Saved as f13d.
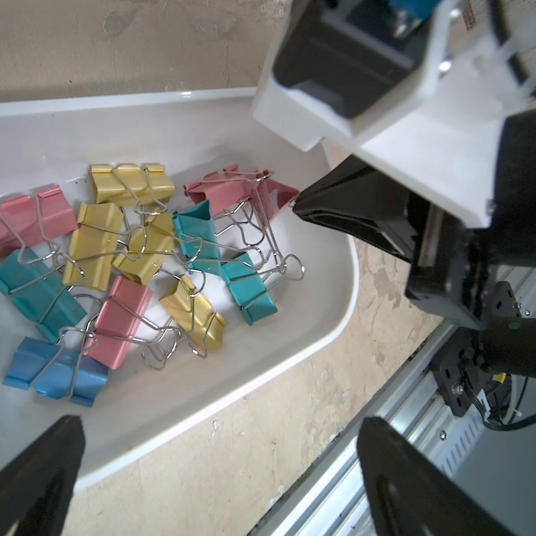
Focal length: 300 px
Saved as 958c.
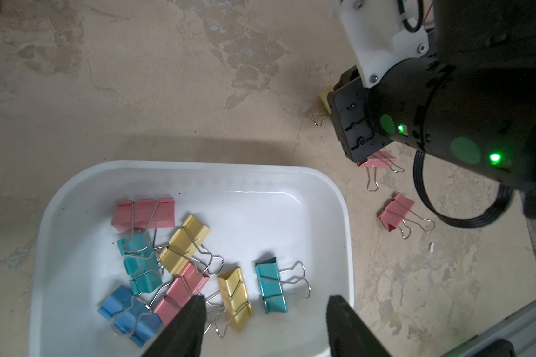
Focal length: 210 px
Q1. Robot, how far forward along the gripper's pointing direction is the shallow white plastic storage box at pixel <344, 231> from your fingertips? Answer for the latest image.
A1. 10.5 cm.

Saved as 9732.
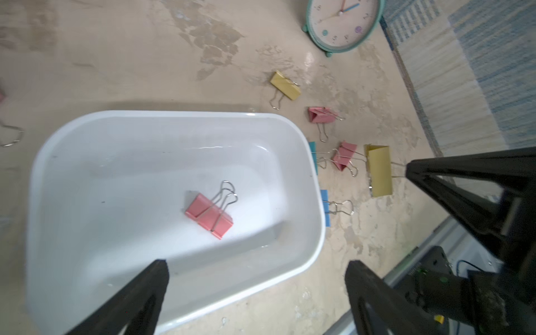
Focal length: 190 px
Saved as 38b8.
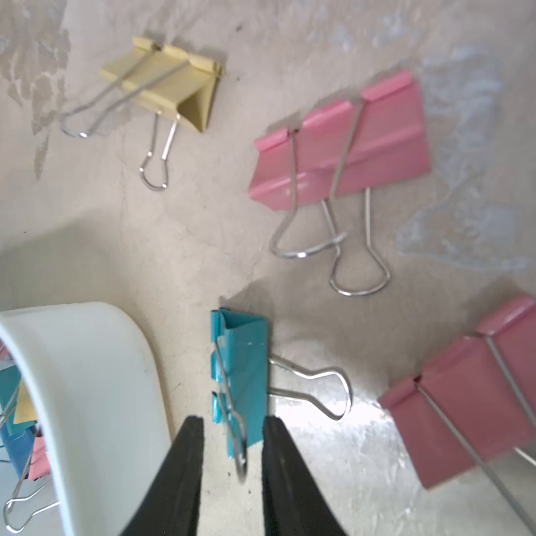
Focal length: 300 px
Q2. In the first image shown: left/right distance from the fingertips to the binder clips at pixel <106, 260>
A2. Left by 7.4 cm.

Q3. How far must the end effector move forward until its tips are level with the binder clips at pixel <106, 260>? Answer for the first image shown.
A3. 10.3 cm.

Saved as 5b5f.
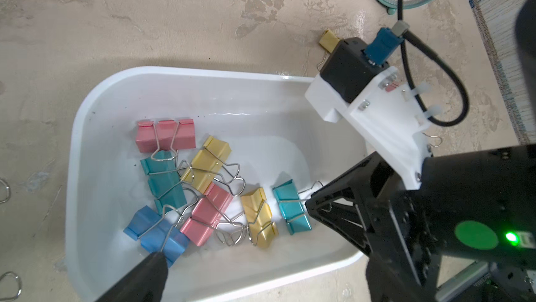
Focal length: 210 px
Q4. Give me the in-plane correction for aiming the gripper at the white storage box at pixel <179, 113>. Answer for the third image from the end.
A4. Left by 7.3 cm, then up by 4.8 cm.

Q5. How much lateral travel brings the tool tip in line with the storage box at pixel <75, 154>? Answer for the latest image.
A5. Left by 11.9 cm.

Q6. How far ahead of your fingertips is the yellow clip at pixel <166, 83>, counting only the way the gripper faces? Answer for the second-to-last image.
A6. 7.6 cm.

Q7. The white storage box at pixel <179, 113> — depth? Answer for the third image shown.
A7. 17.1 cm.

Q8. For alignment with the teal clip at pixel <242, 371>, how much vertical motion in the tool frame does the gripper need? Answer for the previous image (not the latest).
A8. Up by 0.1 cm.

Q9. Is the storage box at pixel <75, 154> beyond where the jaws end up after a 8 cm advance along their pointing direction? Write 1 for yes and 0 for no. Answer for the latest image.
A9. 0

